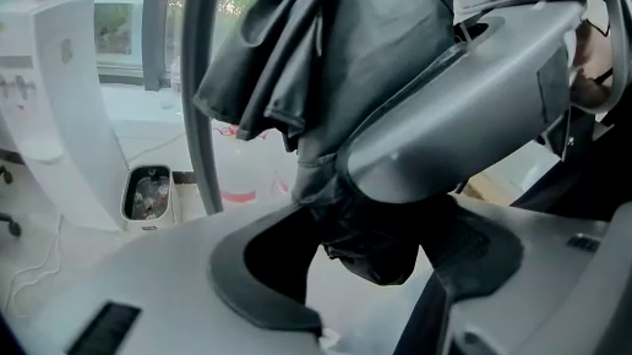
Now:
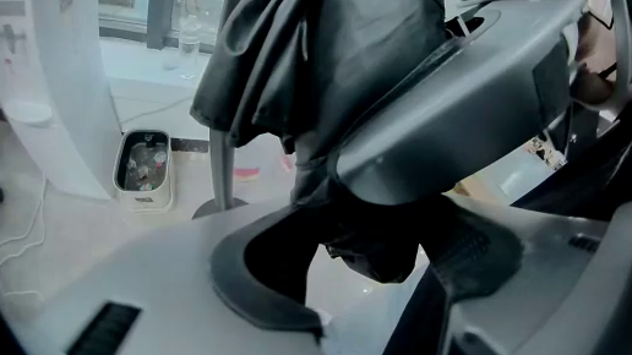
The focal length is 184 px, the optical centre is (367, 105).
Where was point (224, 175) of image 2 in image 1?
[212, 198]
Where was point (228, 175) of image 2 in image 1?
[216, 197]
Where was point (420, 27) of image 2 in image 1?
moved
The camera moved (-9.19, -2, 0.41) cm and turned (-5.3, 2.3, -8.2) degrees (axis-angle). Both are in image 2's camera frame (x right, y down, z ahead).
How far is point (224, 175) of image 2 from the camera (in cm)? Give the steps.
In image 1: (212, 198)
Lens distortion: too large to triangulate
Estimated depth ≈ 32.4 cm
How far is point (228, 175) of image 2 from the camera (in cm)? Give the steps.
In image 1: (216, 197)
Lens distortion: too large to triangulate
Estimated depth ≈ 33.2 cm
